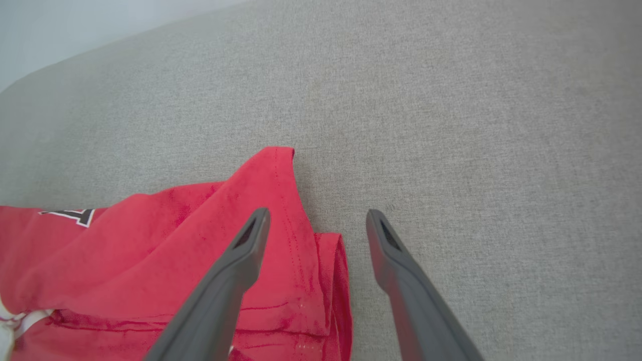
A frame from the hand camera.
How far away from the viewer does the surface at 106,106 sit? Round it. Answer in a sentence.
The surface at 106,106 is at a depth of 29 centimeters.

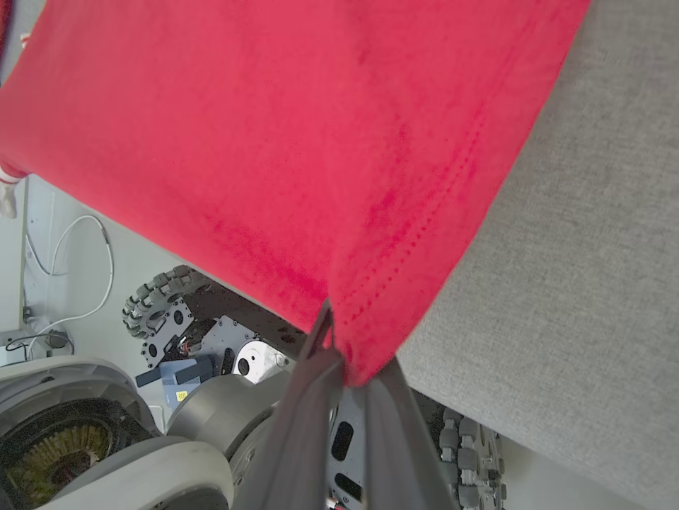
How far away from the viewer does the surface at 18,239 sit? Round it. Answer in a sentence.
The surface at 18,239 is at a depth of 114 centimeters.

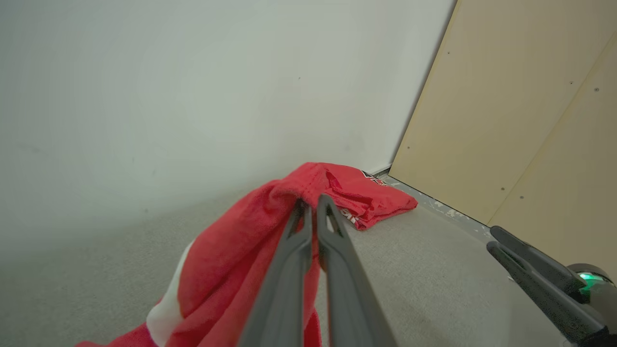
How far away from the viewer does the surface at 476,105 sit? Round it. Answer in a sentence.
The surface at 476,105 is at a depth of 97 centimeters.

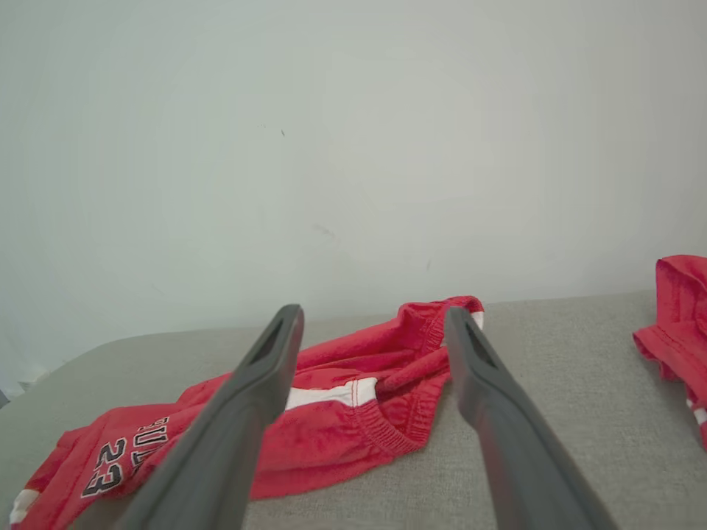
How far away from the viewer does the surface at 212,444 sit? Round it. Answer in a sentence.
The surface at 212,444 is at a depth of 7 centimeters.

